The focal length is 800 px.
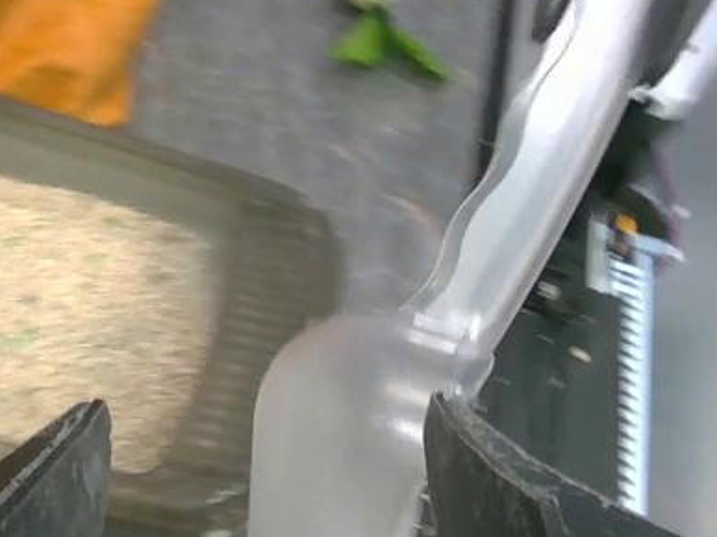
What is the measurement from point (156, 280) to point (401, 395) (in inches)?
16.55

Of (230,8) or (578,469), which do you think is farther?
(230,8)

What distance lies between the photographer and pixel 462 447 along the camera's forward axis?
0.398ft

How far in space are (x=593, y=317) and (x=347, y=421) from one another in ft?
1.57

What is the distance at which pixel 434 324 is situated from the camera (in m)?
0.19

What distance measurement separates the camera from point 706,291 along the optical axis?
0.67 meters

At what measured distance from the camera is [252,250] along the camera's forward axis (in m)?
0.52

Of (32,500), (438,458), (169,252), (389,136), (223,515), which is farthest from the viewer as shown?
(389,136)

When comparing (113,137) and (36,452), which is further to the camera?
(113,137)

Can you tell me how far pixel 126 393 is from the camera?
0.52 metres

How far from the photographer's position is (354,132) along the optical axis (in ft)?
2.26

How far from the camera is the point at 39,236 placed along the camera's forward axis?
570 mm

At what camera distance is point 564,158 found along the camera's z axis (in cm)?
19.7

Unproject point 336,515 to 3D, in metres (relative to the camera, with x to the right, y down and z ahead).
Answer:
(-0.006, 0.060, 0.190)

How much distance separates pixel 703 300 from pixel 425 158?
9.79 inches

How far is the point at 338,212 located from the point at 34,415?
0.28 m

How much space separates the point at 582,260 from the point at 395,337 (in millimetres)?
502

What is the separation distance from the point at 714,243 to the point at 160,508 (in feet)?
1.68

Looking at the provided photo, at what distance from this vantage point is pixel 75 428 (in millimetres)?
120

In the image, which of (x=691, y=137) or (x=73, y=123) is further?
(x=691, y=137)

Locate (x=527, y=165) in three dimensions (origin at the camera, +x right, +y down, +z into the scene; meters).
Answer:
(0.039, -0.024, 0.195)

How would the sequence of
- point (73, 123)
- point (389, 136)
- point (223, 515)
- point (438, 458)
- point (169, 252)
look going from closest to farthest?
point (438, 458), point (223, 515), point (73, 123), point (169, 252), point (389, 136)

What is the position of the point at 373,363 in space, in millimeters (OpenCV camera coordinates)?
(3, 22, 184)
